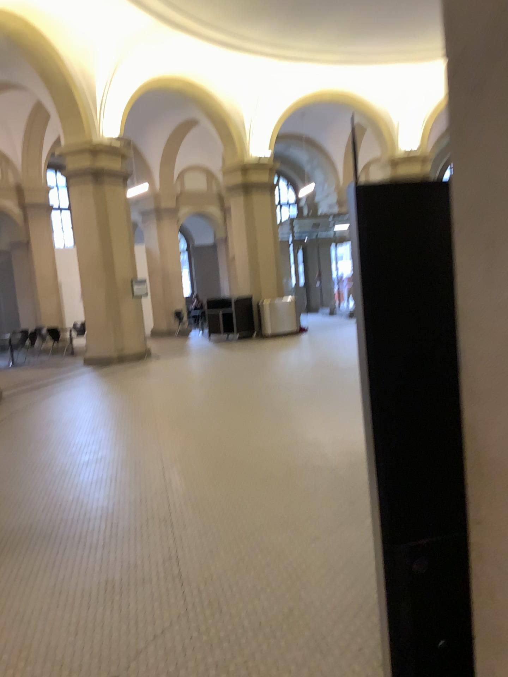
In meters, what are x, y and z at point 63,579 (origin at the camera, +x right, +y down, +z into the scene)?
(-1.04, 1.32, 3.07)

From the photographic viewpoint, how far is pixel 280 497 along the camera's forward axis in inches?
157

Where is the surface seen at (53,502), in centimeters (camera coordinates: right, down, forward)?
(-151, 124, 421)

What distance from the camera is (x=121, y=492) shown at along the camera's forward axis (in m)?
4.32

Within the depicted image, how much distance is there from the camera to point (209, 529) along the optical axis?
355 centimetres

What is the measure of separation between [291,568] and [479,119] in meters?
2.57

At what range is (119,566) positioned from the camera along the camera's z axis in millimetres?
3166

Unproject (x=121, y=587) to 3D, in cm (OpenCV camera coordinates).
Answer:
(-70, 131, 294)

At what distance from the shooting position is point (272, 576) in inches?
115

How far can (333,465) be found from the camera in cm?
458

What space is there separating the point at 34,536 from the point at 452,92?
361 centimetres

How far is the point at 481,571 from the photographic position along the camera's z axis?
1122mm

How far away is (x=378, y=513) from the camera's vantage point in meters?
1.80

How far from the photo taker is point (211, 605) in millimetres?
2703
